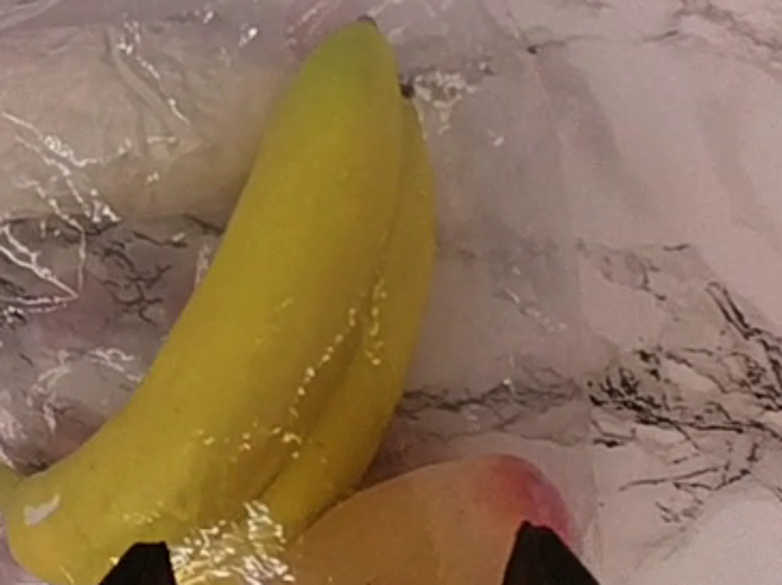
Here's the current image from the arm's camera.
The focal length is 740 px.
Q1. Would the banana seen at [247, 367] be described as being to the right of the gripper?
A1. no

Q2. gripper goes 0.7 inches forward, fingertips past the banana?
A2. no

